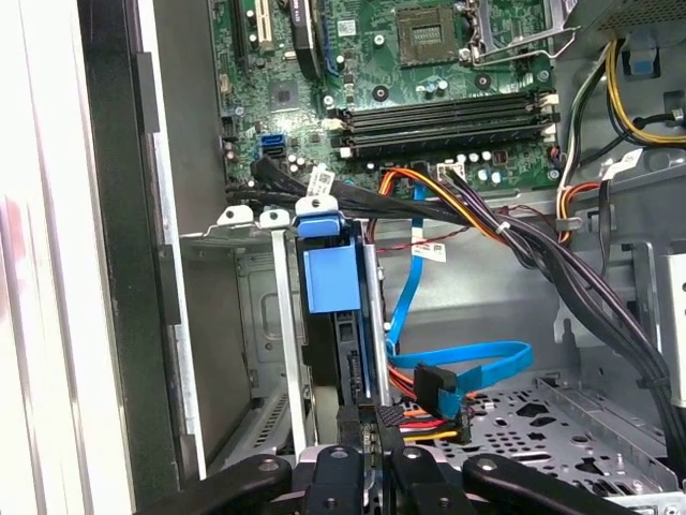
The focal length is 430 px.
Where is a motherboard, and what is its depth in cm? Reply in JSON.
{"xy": [358, 88], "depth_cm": 31.4}
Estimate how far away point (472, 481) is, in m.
0.104
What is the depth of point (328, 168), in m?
0.315
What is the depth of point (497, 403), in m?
0.297
